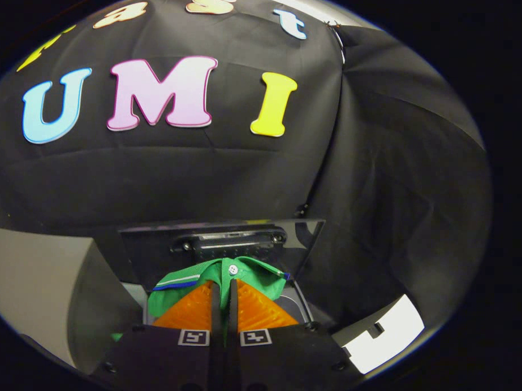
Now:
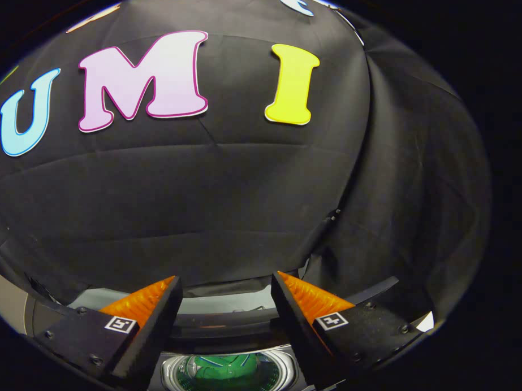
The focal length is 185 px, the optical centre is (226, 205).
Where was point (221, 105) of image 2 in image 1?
[220, 119]
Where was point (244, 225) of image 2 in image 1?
[229, 212]
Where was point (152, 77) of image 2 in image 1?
[173, 93]
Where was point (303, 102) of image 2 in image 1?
[280, 119]
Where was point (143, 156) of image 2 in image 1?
[158, 154]
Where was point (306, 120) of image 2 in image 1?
[281, 133]
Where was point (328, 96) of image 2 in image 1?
[301, 114]
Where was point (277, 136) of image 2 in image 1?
[259, 144]
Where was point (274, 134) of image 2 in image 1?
[256, 142]
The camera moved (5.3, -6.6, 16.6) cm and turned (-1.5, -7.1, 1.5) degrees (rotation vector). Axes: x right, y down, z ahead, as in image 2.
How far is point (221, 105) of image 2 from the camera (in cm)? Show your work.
Match in image 1: (220, 119)
Lens distortion: too large to triangulate
Depth by eye ≈ 40.8 cm
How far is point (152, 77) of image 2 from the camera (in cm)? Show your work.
Match in image 1: (173, 93)
Lens distortion: too large to triangulate
Depth by eye ≈ 32.2 cm
